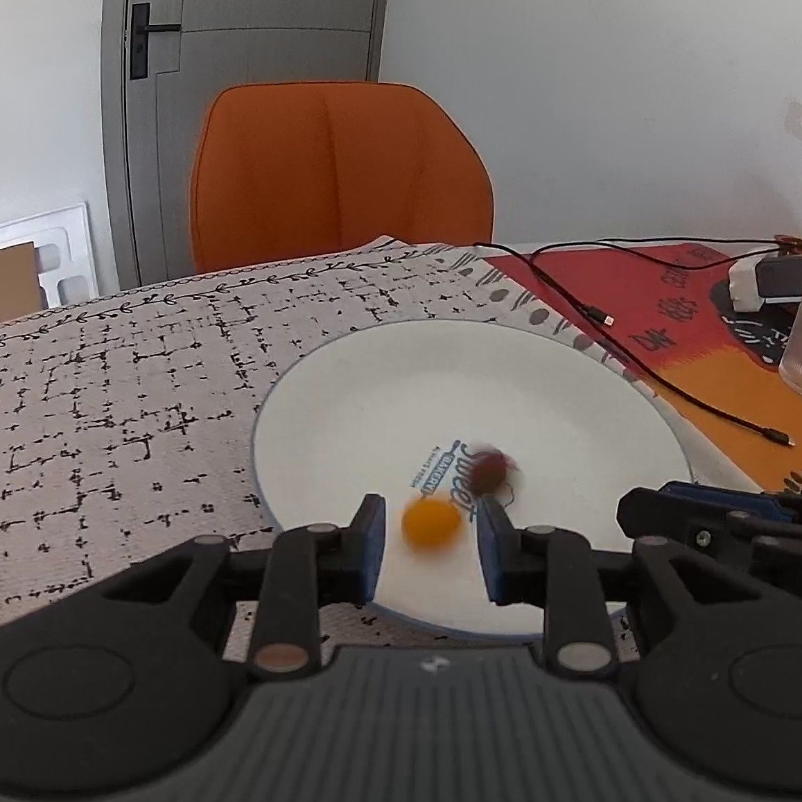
The true width of the small yellow-orange fruit at (x=429, y=523) is 1.0 inches.
The estimated distance from the white plate at (x=387, y=411) to the small yellow-orange fruit at (x=429, y=523) is 3.4 inches.
